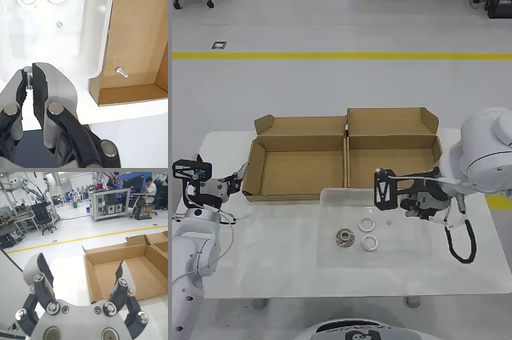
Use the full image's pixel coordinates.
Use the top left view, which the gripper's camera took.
**Question:** For this image, determine the depth of the point at (1, 161).
[A] 3.2cm [B] 5.8cm
**Answer:** B

**Question:** What's the depth of the cardboard box at pixel (147, 17) in this frame?
[A] 63.6cm [B] 23.5cm [C] 38.7cm [D] 104.7cm
**Answer:** C

**Question:** Quick check: how far is the nut at pixel (59, 24) from the cardboard box at pixel (147, 17)?
[A] 11.5cm [B] 40.7cm [C] 21.6cm [D] 6.1cm
**Answer:** C

**Question:** Quick one: the point at (84, 90) or the point at (62, 58), which is farther out from the camera?
[A] the point at (84, 90) [B] the point at (62, 58)
**Answer:** A

**Question:** How far from the camera would you say the nut at pixel (59, 24) is?
[A] 19.5cm [B] 52.3cm [C] 31.9cm [D] 85.7cm
**Answer:** C

**Question:** Given the point at (3, 43) and the point at (102, 98), return the one farther from the camera.
[A] the point at (102, 98) [B] the point at (3, 43)
**Answer:** A

